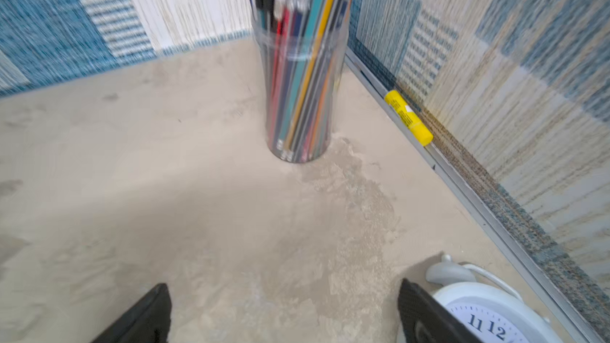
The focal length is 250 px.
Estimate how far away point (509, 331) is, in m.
0.181
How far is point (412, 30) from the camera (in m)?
0.341
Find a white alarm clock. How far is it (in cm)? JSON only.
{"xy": [489, 330], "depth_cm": 18.2}
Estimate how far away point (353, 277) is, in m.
0.231
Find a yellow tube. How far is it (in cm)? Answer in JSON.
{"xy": [407, 118], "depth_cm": 36.7}
